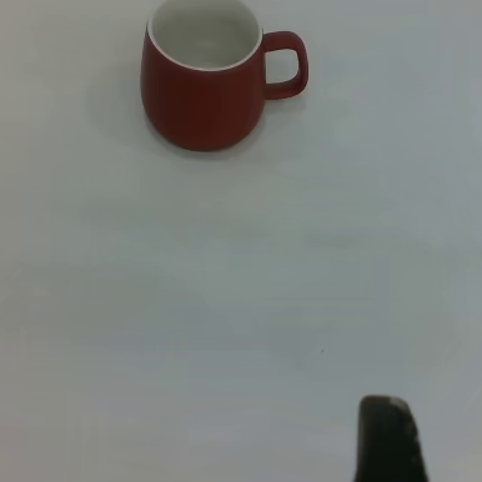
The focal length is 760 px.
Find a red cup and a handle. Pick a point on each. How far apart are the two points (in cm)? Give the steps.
Red cup: at (206, 90), depth ≈ 52.1 cm
Handle: at (284, 40), depth ≈ 56.9 cm
Gap across the image ≈ 7.2 cm
Depth gap = 56.9 − 52.1 = 4.8 cm
Total distance = √(gap across the image² + depth gap²) = √(7.2² + 4.8²) = 8.7 cm
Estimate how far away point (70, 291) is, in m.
0.505
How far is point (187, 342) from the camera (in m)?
0.492
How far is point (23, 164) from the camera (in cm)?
55.4
